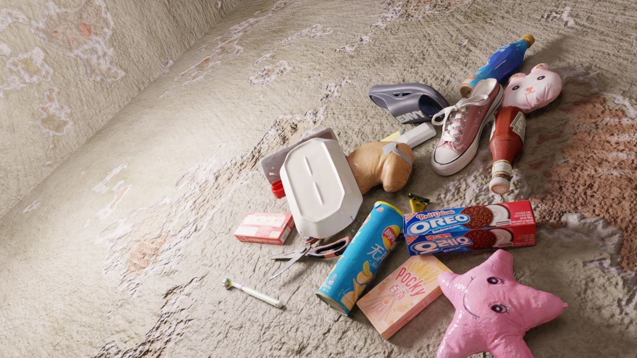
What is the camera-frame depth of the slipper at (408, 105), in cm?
111.2
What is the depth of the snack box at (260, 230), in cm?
109.5
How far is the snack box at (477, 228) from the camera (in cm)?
76.5
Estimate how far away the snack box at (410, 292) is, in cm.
77.3
